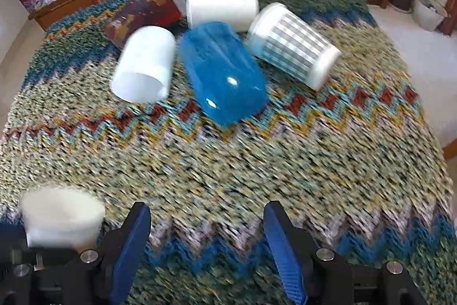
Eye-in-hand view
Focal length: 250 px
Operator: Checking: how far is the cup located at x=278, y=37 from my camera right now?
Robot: 22.4 centimetres, roughly.
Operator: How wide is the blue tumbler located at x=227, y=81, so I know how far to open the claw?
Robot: Just about 6.7 centimetres.
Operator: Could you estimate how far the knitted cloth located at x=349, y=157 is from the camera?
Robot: 21.8 centimetres, roughly.
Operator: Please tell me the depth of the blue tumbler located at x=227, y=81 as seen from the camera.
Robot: I'd estimate 22.4 centimetres.
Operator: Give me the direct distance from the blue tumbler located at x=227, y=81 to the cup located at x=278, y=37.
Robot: About 7.1 centimetres, straight-line.
